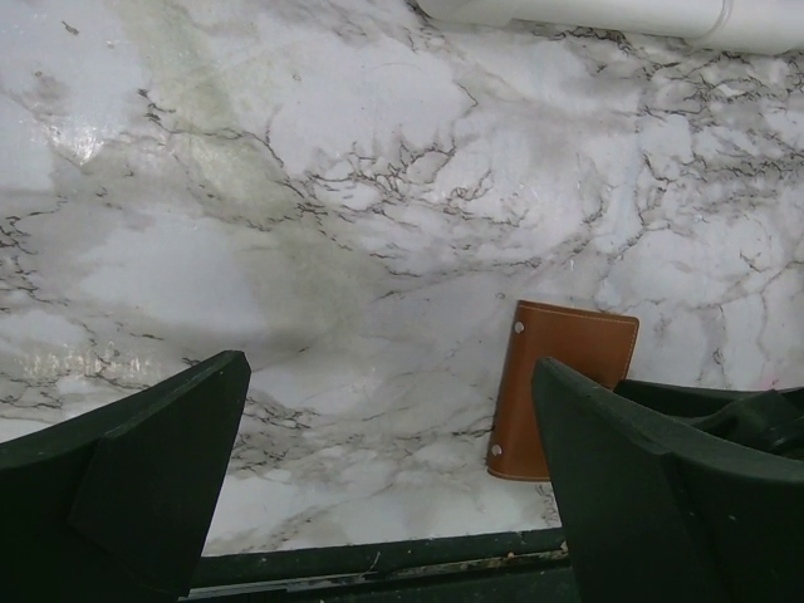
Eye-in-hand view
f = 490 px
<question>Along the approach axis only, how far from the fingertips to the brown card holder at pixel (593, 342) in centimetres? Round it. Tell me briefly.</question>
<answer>9 centimetres forward.</answer>
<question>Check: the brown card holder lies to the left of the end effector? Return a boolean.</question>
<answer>False</answer>
